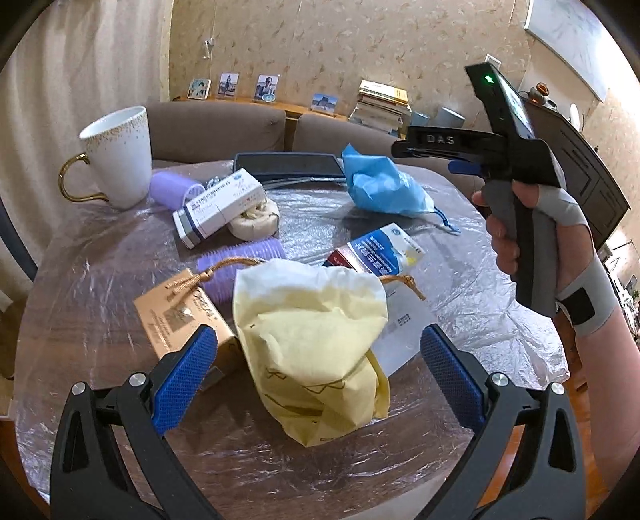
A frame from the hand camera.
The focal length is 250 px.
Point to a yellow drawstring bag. (316, 352)
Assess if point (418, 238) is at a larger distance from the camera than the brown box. yep
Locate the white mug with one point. (116, 156)
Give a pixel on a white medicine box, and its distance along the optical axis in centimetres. (220, 208), 21.5 cm
